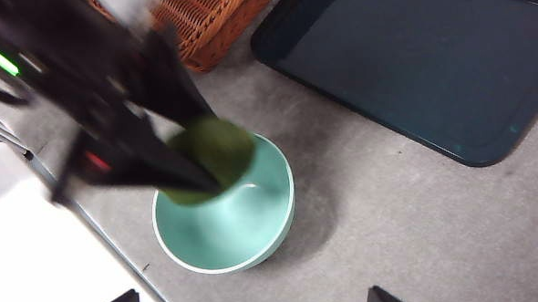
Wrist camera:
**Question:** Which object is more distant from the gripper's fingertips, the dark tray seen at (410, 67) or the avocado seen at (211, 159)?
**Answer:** dark tray

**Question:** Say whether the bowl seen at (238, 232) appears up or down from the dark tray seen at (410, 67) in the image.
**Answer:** down

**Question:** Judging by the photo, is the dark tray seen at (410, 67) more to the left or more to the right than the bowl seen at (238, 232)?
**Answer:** right

